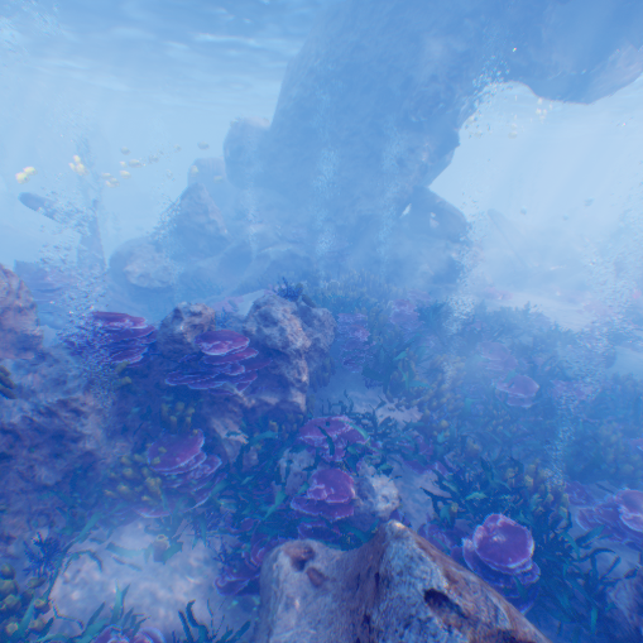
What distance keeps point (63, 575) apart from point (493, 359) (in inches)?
403

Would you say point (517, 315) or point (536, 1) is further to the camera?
point (517, 315)

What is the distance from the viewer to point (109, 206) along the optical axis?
155 ft

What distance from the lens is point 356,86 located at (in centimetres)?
1880

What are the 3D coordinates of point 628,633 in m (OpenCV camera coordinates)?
(4.18, 4.26, 5.08)

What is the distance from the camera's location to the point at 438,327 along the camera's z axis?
38.0 feet

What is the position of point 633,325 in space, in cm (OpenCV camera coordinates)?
(1406, 20, 1734)

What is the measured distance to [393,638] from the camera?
142 inches

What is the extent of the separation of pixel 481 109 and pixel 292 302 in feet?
138

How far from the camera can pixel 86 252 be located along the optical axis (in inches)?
685

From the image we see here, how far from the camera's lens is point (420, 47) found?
16437mm

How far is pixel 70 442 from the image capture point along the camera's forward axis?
21.8 feet

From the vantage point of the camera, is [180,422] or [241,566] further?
[180,422]

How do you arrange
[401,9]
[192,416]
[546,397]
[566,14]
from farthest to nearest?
[401,9] → [566,14] → [546,397] → [192,416]

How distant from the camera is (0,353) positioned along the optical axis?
7.83 meters

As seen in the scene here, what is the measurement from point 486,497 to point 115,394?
6.94m

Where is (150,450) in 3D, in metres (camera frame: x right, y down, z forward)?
(-2.92, 2.24, 7.09)

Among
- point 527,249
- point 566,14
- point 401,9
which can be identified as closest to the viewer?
point 566,14

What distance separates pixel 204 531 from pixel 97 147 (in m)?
51.0

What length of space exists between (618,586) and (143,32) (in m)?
30.6

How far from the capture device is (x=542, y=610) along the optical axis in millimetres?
5889

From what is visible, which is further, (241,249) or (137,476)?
(241,249)

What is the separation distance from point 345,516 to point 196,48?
29318mm
